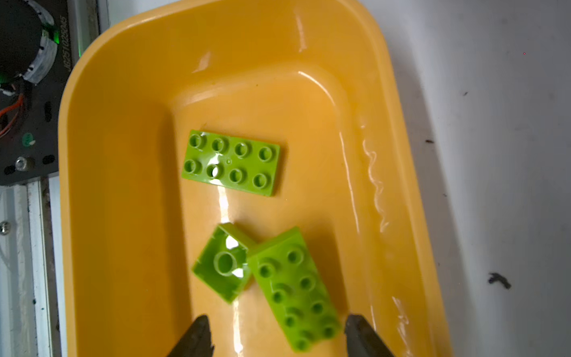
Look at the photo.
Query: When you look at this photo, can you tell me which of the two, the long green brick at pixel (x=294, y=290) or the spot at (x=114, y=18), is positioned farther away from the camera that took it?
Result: The spot at (x=114, y=18) is the farther one.
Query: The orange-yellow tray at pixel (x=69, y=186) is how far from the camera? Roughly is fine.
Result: Estimated at 0.13 m.
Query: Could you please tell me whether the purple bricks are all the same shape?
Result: The bricks are green, not purple.
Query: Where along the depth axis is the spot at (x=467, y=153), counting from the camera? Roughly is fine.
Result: I'd estimate 0.17 m.
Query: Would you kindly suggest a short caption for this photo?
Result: Three green bricks in an orange-yellow tray
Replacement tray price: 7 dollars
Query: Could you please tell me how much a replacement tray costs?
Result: A replacement tray costs 7 dollars.
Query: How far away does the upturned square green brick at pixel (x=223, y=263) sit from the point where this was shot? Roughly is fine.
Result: Maybe 0.17 m.
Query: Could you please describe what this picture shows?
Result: Three green toy bricks, one of them upside down, lie in an orange-yellow tray on a pale surface, with dark gripper tips at the bottom edge.
